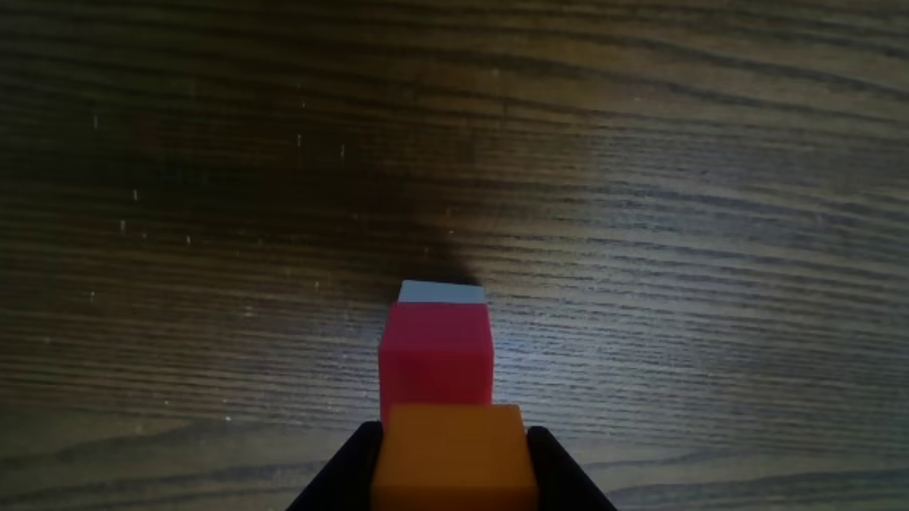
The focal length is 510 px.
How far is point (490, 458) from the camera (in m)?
0.085
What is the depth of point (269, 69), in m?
0.145
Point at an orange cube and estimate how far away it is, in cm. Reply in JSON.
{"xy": [446, 486], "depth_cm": 7.8}
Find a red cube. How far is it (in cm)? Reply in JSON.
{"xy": [434, 357], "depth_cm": 11.5}
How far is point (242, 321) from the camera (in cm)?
16.7
